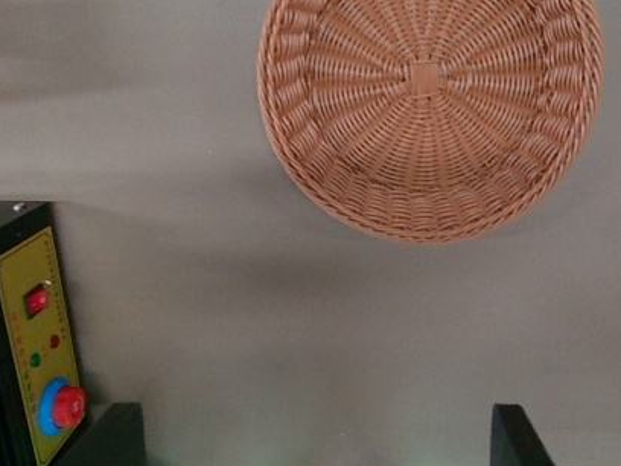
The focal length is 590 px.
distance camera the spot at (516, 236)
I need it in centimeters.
58.6 centimeters from the camera.

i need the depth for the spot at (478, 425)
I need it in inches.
Estimated at 26.2 inches.

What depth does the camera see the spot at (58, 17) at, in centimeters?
Maybe 57.1 centimeters.

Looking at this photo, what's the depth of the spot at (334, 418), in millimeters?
Its depth is about 686 millimeters.

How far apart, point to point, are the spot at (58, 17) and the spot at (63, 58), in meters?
Around 0.037 meters.

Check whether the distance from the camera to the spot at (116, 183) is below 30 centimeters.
no

